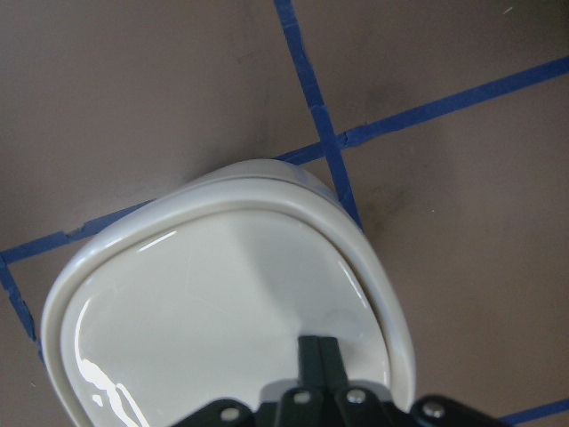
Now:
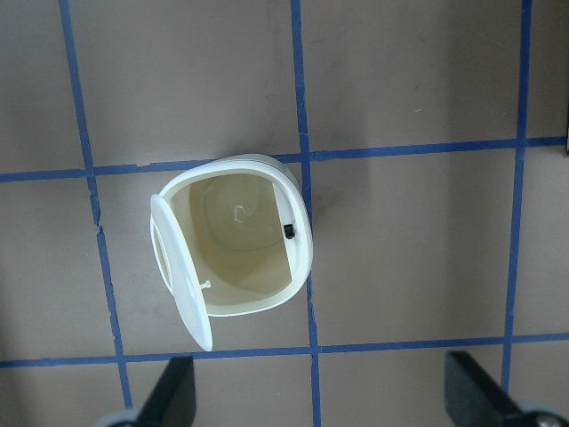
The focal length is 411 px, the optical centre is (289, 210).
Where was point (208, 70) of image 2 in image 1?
[130, 44]
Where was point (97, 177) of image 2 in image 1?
[10, 266]
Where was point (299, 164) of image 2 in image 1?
[323, 160]
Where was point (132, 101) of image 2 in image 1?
[24, 132]
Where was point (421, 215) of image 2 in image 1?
[552, 191]
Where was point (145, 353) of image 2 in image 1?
out of view
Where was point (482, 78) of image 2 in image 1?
out of view
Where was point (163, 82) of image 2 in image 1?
[63, 85]
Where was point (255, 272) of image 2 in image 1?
hidden
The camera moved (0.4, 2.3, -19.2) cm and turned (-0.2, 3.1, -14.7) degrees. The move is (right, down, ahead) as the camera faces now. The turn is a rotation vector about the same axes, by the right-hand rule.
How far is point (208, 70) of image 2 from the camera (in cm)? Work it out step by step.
Same point in image 1: (130, 44)
Lens distortion: small
With the camera's turn undone = (130, 44) rotated by (0.2, -3.1, 14.7) degrees = (153, 0)
Parallax in y = 0 − 70 = -70 px
Pixels from centre = 0 − 210 = -210 px
Depth = (focal length × move down − pixels from centre × move ahead) / parallax = (411 × 2.3 − (-210) × (-19.2)) / (-70) = (945.3 − 4032) / (-70) = -3086.7 / (-70) = 44.1 cm
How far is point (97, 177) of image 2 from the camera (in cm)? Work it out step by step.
Same point in image 1: (10, 266)
Lens distortion: small
With the camera's turn undone = (10, 266) rotated by (0.2, -3.1, 14.7) degrees = (-29, 188)
Parallax in x = -29 − 97 = -126 px
Pixels from centre = -29 − 289 = -318 px
Depth = (focal length × move right − pixels from centre × move ahead) / parallax = (411 × 0.4 − (-318) × (-19.2)) / (-126) = (164.4 − 6105.6) / (-126) = -5941.2 / (-126) = 47.2 cm
